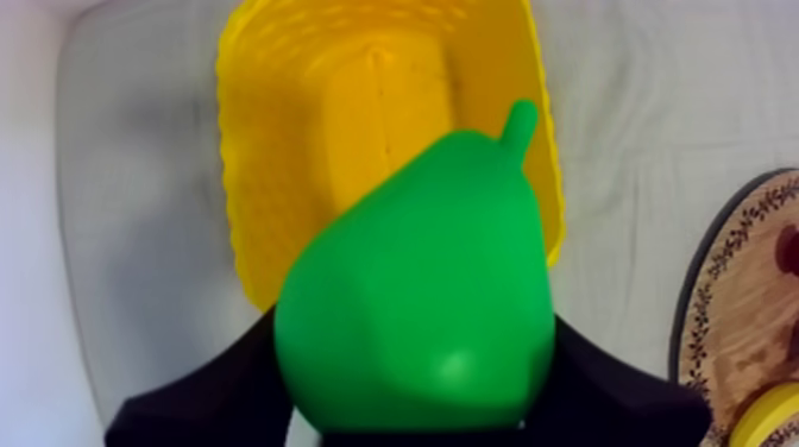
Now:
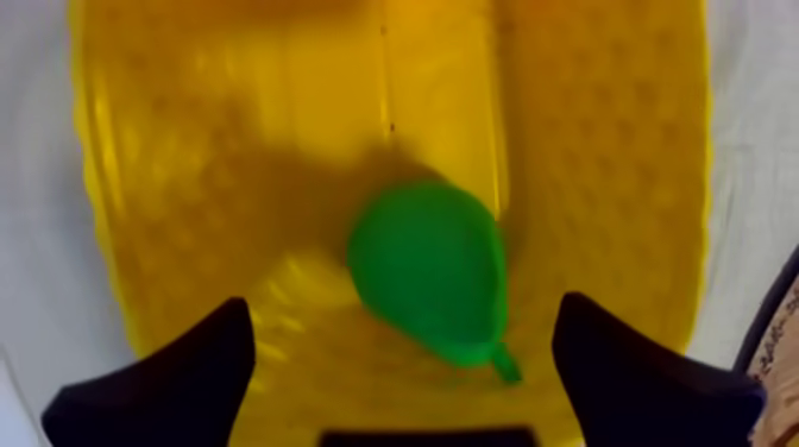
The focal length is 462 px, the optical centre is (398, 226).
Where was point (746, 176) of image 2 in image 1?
[648, 171]
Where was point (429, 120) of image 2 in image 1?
[411, 145]
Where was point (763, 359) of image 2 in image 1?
[698, 318]
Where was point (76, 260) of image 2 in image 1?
[166, 248]
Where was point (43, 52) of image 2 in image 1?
[152, 101]
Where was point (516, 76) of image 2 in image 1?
[463, 115]
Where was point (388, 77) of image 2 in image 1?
[384, 120]
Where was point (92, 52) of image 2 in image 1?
[229, 88]
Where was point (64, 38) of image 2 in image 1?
[169, 93]
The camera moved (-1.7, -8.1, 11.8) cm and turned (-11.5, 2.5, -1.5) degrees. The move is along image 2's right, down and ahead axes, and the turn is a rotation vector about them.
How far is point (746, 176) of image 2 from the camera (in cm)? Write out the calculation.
Match in image 1: (648, 171)
Lens distortion: too large to triangulate
Depth ≈ 23.0 cm
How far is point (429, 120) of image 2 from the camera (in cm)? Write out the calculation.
Match in image 1: (411, 145)
Lens distortion: small
Without the rotation = (411, 145) rotated by (11.5, -2.5, 1.5) degrees = (394, 45)
Parallax in y = 45 - 120 = -75 px
Pixels from centre = 45 - 226 = -181 px
Depth = (focal length · move down - pixels from centre · move ahead) / parallax = (462 · (-8.1) - (-181) · 11.8) / (-75) = (-3742.2 - (-2135.8)) / (-75) = -1606.4 / (-75) = 21.4 cm
